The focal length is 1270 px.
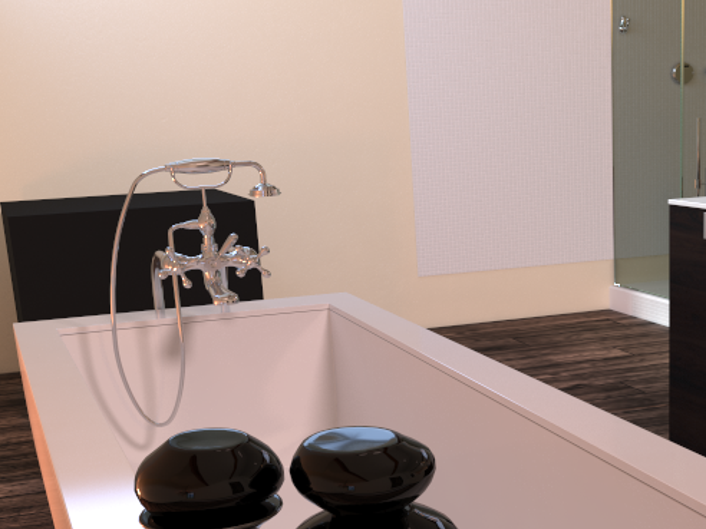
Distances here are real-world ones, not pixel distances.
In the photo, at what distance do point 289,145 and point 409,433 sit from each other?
3.59 m

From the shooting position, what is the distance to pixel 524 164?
631cm

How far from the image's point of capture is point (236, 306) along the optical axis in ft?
10.1

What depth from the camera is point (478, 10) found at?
616cm

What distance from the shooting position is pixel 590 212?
6442 millimetres

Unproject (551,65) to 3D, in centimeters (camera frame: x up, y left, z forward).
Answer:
(97, -97, 629)

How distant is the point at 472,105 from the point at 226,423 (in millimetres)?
3530

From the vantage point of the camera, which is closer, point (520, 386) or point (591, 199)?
point (520, 386)

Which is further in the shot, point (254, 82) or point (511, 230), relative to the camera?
point (511, 230)

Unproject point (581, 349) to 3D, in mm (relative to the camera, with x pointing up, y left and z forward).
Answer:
(-371, -1011, 5565)

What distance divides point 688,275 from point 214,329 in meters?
1.16

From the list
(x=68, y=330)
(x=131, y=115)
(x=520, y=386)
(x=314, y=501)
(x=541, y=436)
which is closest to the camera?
(x=314, y=501)

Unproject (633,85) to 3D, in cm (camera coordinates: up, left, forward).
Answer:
(86, -135, 617)

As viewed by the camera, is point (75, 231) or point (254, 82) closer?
point (75, 231)

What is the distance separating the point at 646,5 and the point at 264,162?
6.31 ft

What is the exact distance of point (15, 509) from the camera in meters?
3.74

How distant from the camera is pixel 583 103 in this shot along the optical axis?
6.36 m

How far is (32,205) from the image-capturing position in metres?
5.05

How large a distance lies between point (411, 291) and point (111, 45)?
1.77 metres

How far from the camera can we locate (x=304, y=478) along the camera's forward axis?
1019mm

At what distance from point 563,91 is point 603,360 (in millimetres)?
1614

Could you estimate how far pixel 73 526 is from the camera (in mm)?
1501

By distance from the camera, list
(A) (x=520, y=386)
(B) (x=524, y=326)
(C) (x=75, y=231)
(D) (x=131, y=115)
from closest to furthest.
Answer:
1. (A) (x=520, y=386)
2. (C) (x=75, y=231)
3. (D) (x=131, y=115)
4. (B) (x=524, y=326)
